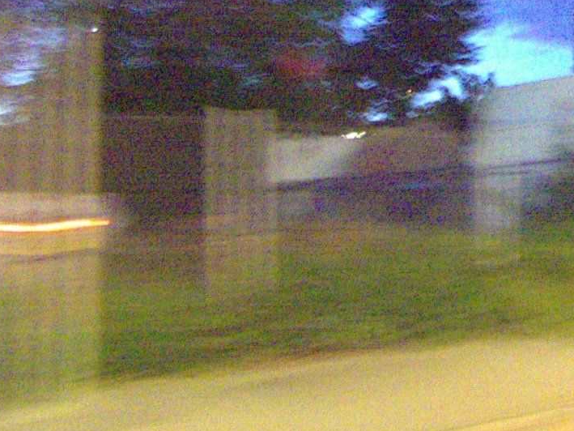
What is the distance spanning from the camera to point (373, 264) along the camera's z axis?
6907mm

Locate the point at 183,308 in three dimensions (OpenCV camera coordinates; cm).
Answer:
(-71, 63, 589)

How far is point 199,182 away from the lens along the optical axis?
17.0 m

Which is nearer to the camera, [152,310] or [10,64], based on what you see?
[152,310]

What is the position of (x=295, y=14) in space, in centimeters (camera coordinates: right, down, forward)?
(18, -341, 1416)

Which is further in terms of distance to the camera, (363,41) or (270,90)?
(363,41)

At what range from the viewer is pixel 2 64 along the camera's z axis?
57.2ft

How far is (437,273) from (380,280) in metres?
0.62

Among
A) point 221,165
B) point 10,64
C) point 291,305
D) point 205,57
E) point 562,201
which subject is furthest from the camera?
point 221,165

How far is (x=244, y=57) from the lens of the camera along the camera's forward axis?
15997 millimetres

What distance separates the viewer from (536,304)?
718cm

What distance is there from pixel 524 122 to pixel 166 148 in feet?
30.9

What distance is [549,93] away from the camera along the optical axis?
991cm

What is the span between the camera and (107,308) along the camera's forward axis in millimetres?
5708

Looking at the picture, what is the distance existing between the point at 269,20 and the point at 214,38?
153 cm

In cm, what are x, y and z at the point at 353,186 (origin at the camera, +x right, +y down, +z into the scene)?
(116, -48, 1383)

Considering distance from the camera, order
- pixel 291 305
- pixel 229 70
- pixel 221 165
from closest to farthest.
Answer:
1. pixel 291 305
2. pixel 229 70
3. pixel 221 165

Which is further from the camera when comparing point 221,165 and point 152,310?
point 221,165

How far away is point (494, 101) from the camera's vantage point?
10.8 meters

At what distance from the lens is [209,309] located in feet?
20.5

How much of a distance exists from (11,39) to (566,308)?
12.8 meters

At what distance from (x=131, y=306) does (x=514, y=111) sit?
257 inches

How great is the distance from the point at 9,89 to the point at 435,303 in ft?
37.1
